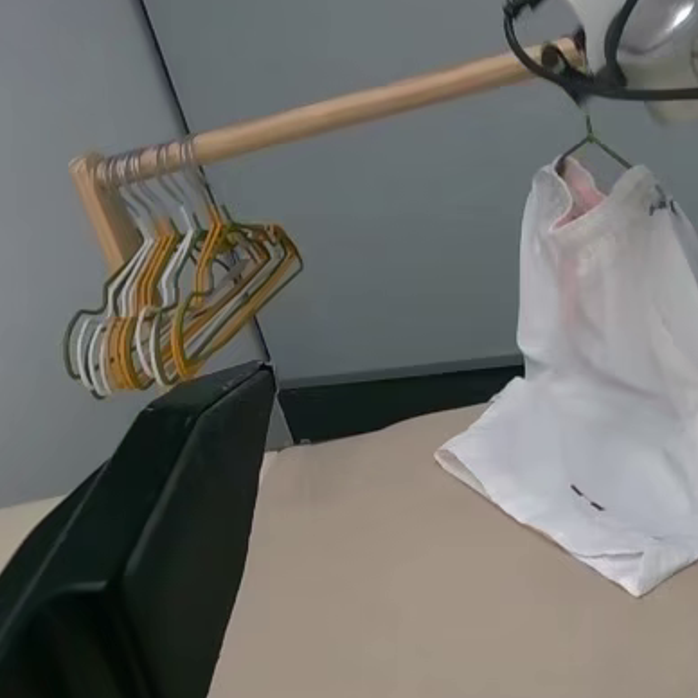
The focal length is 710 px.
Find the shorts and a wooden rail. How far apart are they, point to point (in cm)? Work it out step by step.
Shorts: at (616, 382), depth ≈ 61.1 cm
Wooden rail: at (391, 96), depth ≈ 62.6 cm
Gap across the image ≈ 31.9 cm
Depth gap = 62.6 - 61.1 = 1.5 cm
Straight-line distance = √(gap across the image² + depth gap²) = √(31.9² + 1.5²) = 31.9 cm
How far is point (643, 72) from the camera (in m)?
0.357
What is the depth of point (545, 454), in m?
0.593
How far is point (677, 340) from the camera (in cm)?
55.0
